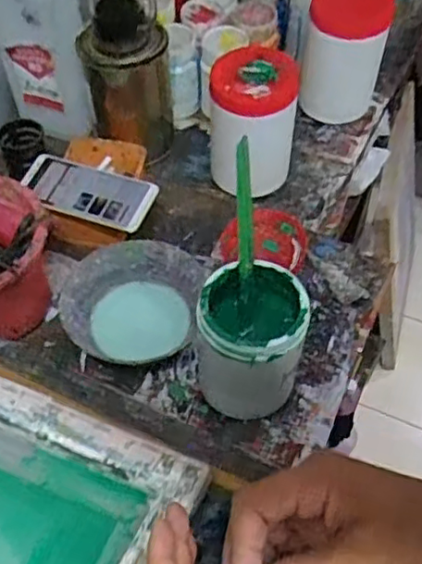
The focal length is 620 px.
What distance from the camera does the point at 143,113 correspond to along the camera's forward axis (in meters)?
0.837

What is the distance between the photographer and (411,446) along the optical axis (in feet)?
4.927

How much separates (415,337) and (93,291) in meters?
1.168

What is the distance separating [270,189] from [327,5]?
0.220 m

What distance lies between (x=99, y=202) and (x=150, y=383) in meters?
0.225

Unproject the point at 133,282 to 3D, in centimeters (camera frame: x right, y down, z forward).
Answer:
(-8.7, 0.5, 70.8)

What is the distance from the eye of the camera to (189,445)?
45.9 centimetres

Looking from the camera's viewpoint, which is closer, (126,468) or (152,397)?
(126,468)

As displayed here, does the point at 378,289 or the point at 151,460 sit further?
the point at 378,289

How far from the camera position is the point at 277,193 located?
0.827m

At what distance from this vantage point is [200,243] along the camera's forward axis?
30.86 inches

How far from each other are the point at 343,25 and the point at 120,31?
0.260 meters

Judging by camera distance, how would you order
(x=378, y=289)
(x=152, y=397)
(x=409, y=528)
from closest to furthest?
(x=409, y=528) < (x=152, y=397) < (x=378, y=289)

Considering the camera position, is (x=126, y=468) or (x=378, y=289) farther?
(x=378, y=289)

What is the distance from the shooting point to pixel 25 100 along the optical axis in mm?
872

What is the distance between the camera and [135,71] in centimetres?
78.9

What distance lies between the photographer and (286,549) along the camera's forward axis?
0.324 meters

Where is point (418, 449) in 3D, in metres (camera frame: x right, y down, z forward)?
(0.521, 0.423, 1.501)

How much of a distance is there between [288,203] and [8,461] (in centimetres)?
51.0

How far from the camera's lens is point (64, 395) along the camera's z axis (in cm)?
48.9

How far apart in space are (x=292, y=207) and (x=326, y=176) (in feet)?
0.239

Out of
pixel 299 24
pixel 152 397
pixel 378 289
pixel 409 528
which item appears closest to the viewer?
pixel 409 528

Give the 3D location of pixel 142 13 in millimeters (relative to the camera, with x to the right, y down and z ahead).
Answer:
(-77, -288, 759)
